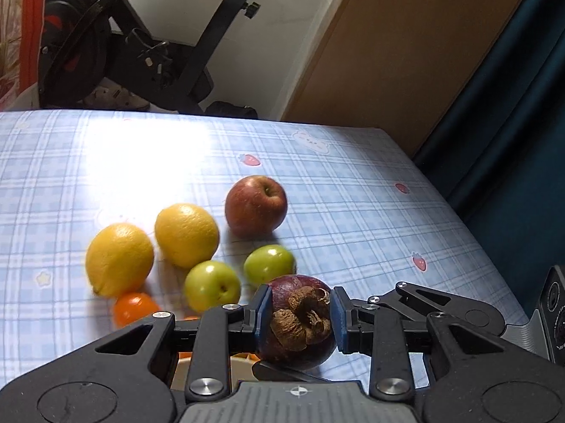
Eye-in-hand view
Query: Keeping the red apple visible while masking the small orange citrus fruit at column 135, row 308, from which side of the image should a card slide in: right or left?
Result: left
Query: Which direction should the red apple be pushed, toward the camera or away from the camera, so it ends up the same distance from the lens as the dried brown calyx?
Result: toward the camera
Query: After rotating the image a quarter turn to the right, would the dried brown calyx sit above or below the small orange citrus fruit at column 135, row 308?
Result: below
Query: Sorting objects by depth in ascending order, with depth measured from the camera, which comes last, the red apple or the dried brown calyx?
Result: the red apple
